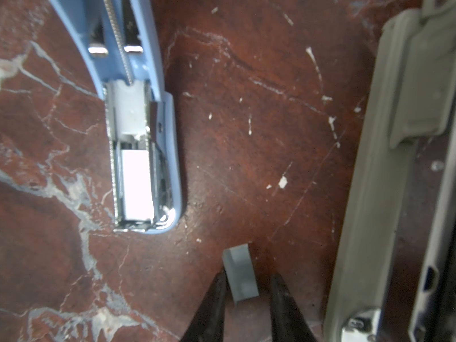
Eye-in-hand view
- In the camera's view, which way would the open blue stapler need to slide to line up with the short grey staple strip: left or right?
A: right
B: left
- A
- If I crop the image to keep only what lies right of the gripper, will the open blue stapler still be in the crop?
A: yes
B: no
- B
